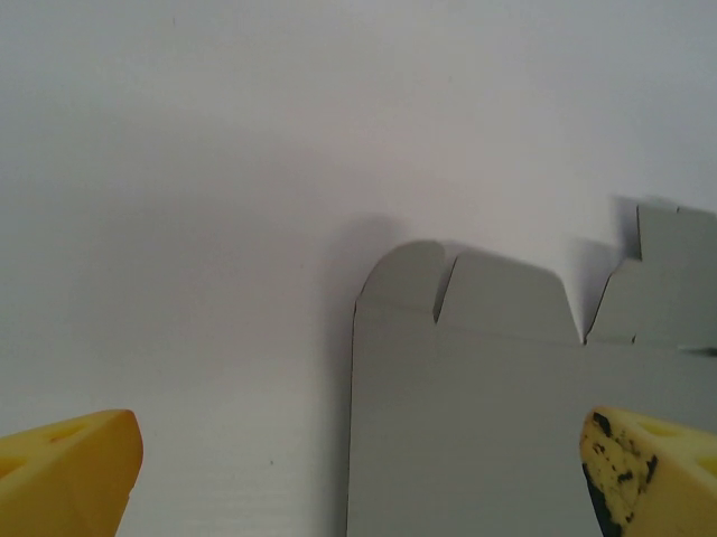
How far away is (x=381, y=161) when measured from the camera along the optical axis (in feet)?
0.707

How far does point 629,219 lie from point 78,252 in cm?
30.0

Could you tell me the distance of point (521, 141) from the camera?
0.846 feet

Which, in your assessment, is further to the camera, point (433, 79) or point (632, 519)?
point (433, 79)

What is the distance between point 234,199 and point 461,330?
119 mm

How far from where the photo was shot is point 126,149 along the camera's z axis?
17.1 centimetres

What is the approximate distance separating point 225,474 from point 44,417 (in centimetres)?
6.1

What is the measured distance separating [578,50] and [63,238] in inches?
13.09

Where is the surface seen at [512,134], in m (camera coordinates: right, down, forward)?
(0.093, -0.078, 0.256)

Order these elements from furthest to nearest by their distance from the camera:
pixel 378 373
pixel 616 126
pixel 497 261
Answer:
pixel 616 126 > pixel 497 261 > pixel 378 373

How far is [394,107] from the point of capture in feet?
0.746

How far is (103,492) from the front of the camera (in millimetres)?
80

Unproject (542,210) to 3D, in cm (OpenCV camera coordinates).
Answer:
(10.7, -3.3, 25.0)

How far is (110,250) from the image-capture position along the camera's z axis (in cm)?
15.9

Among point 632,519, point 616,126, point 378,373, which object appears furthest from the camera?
point 616,126

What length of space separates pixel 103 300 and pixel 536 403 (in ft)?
0.641

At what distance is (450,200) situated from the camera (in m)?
0.226

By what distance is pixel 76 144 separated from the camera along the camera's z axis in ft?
0.538

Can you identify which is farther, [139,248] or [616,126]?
[616,126]

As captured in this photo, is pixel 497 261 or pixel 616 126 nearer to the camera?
pixel 497 261

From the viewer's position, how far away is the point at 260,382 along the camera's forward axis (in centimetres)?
16.8

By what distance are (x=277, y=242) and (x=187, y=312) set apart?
4.6 centimetres

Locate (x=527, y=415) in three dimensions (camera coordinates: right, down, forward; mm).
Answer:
(83, 71, 210)
